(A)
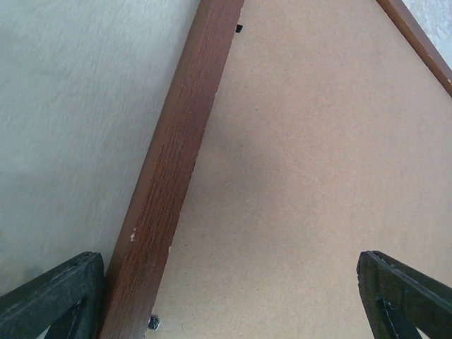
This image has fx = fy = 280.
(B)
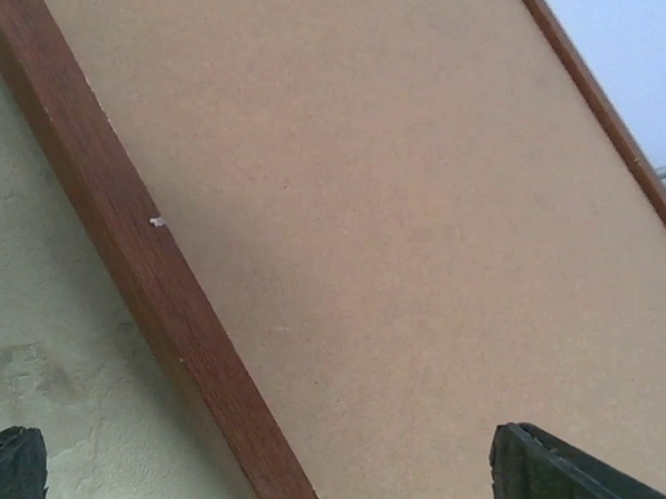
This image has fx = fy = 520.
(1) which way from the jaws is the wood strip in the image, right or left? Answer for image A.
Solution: Left.
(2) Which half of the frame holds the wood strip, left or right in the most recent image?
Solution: Left.
